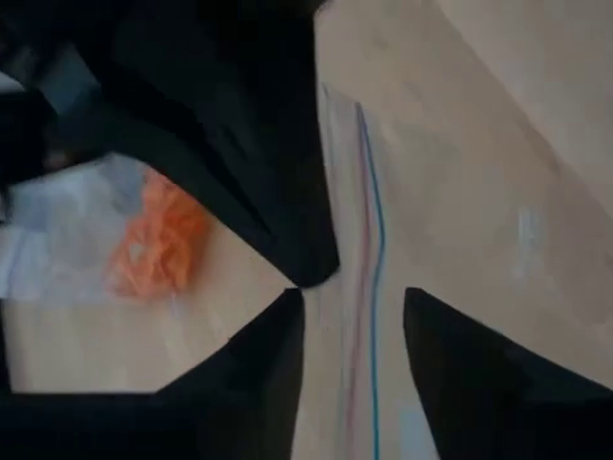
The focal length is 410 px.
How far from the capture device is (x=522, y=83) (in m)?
0.258

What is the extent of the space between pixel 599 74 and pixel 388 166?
137mm

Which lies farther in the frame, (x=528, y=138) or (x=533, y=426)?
(x=528, y=138)

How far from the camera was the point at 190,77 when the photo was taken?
94mm

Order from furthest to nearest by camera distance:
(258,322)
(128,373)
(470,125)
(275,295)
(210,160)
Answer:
(128,373), (275,295), (470,125), (210,160), (258,322)

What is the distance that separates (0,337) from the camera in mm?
396

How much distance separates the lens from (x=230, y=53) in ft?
0.297

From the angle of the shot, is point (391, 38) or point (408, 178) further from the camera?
point (391, 38)

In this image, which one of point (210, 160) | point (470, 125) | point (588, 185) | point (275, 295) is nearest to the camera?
point (210, 160)

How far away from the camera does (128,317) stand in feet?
1.121

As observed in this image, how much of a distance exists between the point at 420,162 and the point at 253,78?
198 millimetres

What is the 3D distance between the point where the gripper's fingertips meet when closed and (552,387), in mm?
56

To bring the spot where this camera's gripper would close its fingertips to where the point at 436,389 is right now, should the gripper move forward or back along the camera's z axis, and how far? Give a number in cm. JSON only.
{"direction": "back", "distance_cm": 2.4}

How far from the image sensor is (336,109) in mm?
310

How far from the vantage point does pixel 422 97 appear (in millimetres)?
284

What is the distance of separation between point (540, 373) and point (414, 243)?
20.4 centimetres

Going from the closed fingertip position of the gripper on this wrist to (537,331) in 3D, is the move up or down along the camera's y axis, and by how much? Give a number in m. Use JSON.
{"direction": "down", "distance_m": 0.036}

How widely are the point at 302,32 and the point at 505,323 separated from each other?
19.5 cm

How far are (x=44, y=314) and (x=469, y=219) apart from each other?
37.4 centimetres

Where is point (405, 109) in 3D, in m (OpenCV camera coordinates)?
(0.070, -0.084, 0.287)

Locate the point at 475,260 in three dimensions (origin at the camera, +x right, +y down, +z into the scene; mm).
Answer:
(102, 18, 244)

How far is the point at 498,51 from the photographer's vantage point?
270mm

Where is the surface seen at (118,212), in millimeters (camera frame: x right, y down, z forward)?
(-152, -14, 339)

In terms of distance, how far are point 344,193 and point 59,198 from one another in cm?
22.6

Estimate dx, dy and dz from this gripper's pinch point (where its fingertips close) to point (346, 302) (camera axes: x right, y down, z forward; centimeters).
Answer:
(1.2, 2.7, 16.1)

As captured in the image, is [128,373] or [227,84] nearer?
[227,84]

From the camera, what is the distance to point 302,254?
0.362 ft
